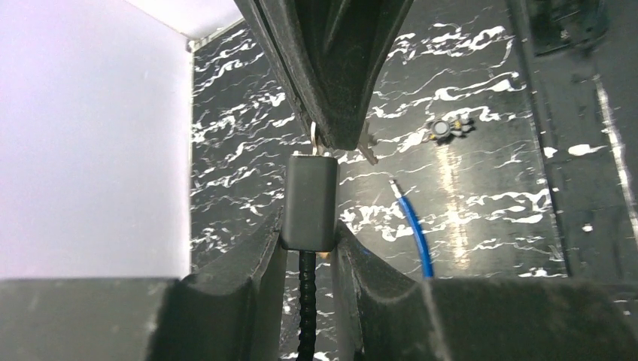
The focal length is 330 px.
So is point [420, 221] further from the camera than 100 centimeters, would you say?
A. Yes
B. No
B
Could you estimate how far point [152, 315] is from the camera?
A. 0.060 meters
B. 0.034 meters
B
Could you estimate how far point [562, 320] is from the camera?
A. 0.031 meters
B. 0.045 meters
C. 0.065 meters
A
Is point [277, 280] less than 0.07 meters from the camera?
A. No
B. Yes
A
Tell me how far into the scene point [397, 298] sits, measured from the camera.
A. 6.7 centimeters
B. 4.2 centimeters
B
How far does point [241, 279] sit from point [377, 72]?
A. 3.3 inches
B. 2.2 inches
A
